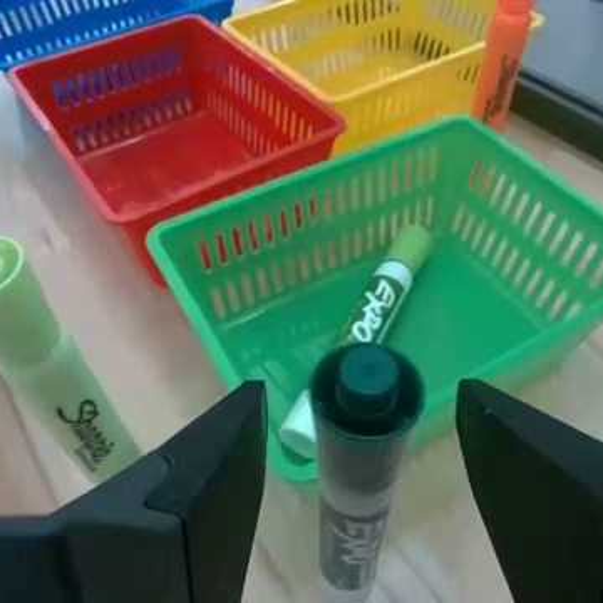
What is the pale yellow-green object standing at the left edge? It is a Sharpie highlighter with its cap on.
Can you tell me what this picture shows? A robot gripper's dark fingers are on either side of an upright Expo marker, with colorful plastic baskets, another Expo marker and highlighters around it on a table.
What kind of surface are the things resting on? A pale, light wood-look tabletop
